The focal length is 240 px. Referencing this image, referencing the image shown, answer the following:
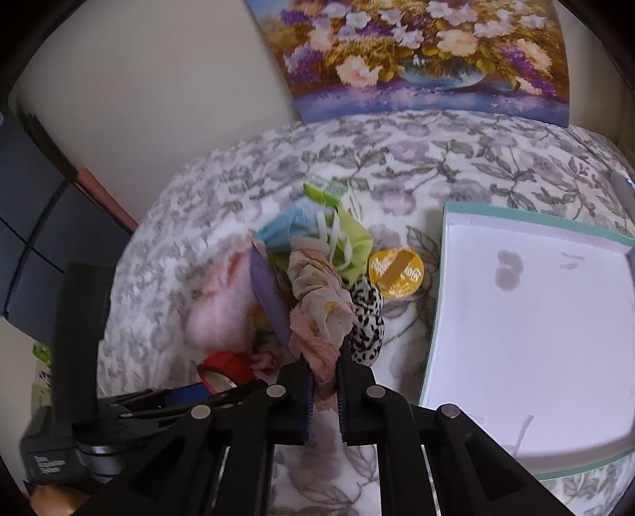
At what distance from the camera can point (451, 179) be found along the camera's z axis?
0.842 feet

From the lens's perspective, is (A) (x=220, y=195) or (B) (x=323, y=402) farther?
(A) (x=220, y=195)

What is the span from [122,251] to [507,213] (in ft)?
5.66

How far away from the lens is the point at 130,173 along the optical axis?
2.680 feet

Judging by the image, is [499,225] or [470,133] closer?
[499,225]

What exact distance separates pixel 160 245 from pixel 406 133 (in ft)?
1.72

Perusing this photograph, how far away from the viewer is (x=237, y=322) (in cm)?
20.4

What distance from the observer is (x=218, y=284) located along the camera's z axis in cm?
20.7

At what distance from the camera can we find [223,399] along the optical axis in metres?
0.13

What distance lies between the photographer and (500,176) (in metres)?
0.23

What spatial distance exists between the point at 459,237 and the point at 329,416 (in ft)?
0.68

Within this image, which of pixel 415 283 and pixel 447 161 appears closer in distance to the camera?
pixel 415 283

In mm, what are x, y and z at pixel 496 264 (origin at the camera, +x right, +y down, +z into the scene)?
(165, -14, 188)

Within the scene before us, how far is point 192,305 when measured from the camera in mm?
311

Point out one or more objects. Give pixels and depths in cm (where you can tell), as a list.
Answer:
- black-and-white spotted scrunchie (367,317): 17.4 cm
- pink floral scrunchie (319,313): 11.1 cm
- flower painting (420,55)
- green cloth (356,245)
- round yellow tin (397,272): 20.9 cm
- small green box (325,190): 25.1 cm

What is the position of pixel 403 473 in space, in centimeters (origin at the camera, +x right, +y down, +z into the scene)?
(2.0, 4.7, 4.3)

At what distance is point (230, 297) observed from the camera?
0.663ft

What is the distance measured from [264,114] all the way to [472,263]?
1.969 ft
